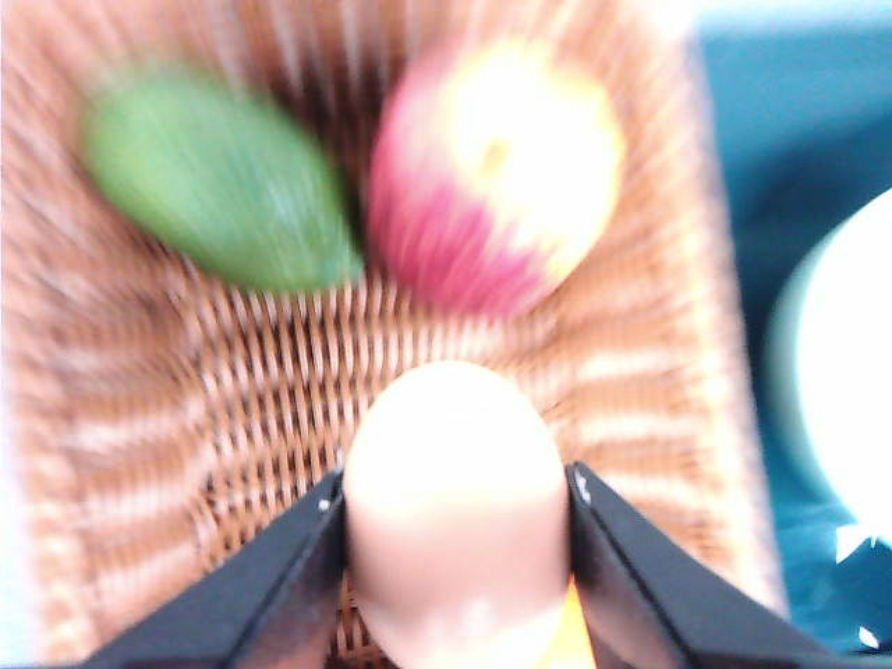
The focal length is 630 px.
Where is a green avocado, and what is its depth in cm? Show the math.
Location: (209, 166)
Endpoints: (182, 251), (277, 109)
Span in the image = √((277 - 182)² + (251 - 109)²) = 171 px
Physical span ≈ 4.9 cm
Depth = focal length · physical span / span in the image = 630 · 4.9 / 171 = 18.1 cm
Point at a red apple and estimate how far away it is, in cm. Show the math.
Location: (496, 160)
Endpoints: (372, 157), (616, 195)
Span in the image = √((616 - 372)² + (195 - 157)²) = 247 px
Physical span ≈ 7.0 cm
Depth = focal length · physical span / span in the image = 630 · 7.0 / 247 = 17.9 cm
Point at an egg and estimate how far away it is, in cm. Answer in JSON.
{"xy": [456, 484], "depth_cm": 10.6}
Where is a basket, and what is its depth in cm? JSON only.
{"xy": [184, 403], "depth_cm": 20.9}
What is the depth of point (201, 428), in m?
0.213
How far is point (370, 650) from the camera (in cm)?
21.7
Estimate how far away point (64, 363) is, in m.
0.167
